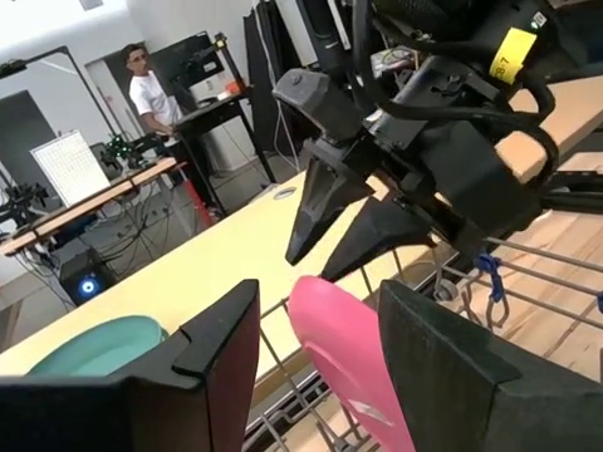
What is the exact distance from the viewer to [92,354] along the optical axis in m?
0.663

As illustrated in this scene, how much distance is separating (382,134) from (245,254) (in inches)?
27.98

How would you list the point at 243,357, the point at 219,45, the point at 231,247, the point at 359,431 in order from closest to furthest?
the point at 243,357
the point at 359,431
the point at 231,247
the point at 219,45

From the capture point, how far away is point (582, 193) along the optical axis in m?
0.600

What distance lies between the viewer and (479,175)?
20.4 centimetres

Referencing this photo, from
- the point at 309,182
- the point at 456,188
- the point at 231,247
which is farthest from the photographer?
the point at 231,247

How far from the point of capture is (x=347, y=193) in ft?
0.794

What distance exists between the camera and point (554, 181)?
0.644 m

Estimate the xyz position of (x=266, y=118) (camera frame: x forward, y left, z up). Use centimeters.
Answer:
(406.6, 35.4, 107.4)

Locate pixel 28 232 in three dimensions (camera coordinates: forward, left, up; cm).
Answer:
(261.1, 184.7, -4.6)

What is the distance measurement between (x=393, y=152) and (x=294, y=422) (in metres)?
0.326

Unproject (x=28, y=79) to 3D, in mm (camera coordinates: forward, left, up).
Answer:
(3369, 2380, 1276)

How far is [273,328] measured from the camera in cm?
60.7

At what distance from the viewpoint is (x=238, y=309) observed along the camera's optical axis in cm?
8.5

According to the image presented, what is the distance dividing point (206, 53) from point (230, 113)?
468 mm

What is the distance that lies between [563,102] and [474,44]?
971 mm

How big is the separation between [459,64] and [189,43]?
308.0 cm

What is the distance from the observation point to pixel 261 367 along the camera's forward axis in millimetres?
530

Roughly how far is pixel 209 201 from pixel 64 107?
1579 millimetres

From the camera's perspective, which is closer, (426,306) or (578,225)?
(426,306)

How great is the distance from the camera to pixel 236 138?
458.6 centimetres

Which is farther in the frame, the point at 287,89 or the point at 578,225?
the point at 578,225

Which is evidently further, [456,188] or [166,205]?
[166,205]
